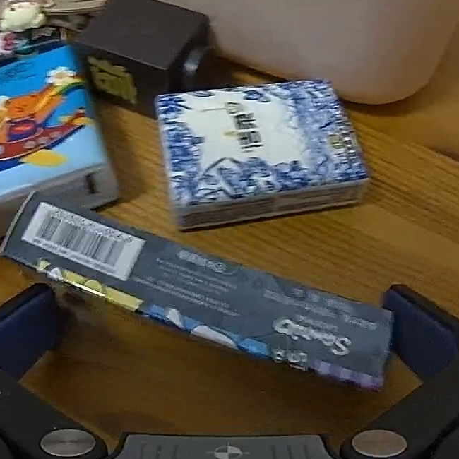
Which way would a fan aimed from the barcode at the blue-and-white patterned pack push the air, left or right as seen by the camera?
right
Would a sticker reading 'bigger of the pair' be misplaced if it went on the barcode rather than the blue-and-white patterned pack?
yes
A graduated filter darkens the photo progressively toward its top edge. Which of the barcode or the blue-and-white patterned pack gets darkened more?
the blue-and-white patterned pack
If objects are stored in an array ordered by image column, with index 0 at the left, which gets index 0: the barcode or the blue-and-white patterned pack?
the barcode
Would placing the barcode require less free space than placing the blue-and-white patterned pack?
yes
